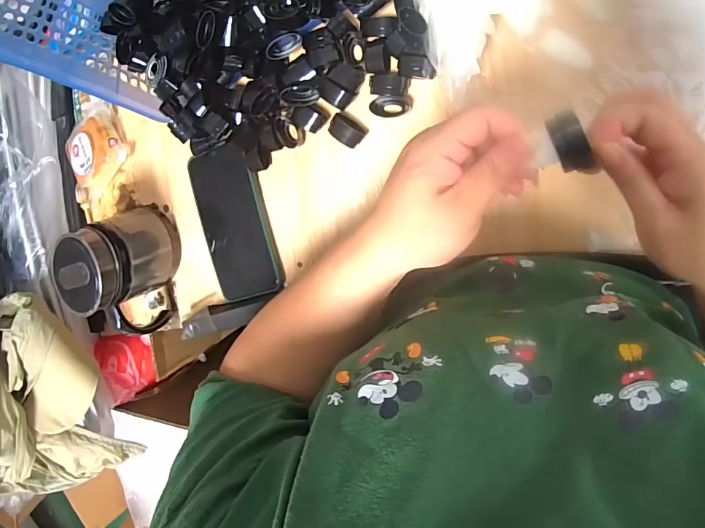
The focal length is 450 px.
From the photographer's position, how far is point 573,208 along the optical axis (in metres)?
0.36

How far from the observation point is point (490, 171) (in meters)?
0.24

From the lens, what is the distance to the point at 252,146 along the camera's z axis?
1.376 feet

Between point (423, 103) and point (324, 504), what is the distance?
0.33 meters

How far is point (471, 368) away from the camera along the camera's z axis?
0.706 ft

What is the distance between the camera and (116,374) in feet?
1.87

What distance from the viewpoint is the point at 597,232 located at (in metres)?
0.36

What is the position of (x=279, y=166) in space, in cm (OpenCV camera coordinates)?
(-7.4, -9.6, 43.2)

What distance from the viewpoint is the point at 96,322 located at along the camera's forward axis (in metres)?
0.56

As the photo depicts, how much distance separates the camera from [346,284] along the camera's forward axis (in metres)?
0.28

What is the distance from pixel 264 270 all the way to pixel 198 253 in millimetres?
108

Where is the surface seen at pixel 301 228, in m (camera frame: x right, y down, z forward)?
(-0.050, -0.034, 0.437)

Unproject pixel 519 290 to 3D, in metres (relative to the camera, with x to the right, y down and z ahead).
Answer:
(0.118, 0.018, 0.302)

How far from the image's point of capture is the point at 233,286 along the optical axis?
1.549 feet
